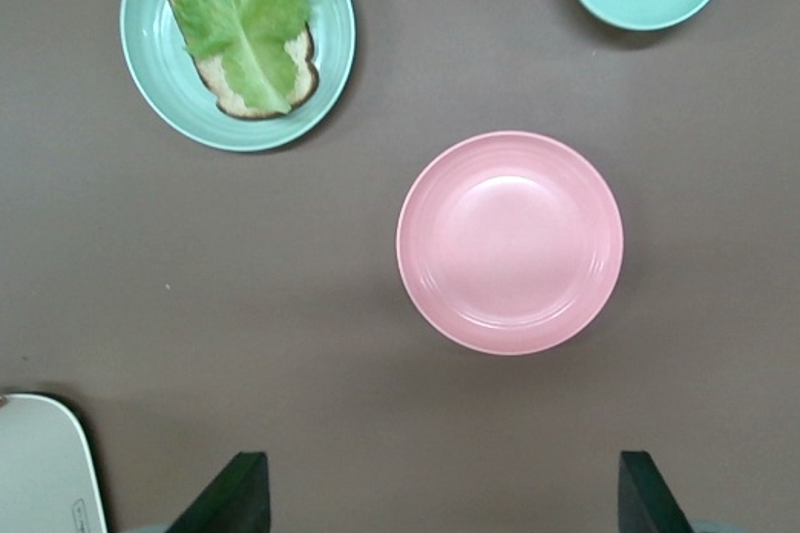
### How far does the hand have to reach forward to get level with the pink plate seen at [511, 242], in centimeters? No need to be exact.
38

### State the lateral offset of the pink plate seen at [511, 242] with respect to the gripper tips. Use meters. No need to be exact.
0.04 to the right

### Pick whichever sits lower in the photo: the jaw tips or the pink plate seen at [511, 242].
the jaw tips

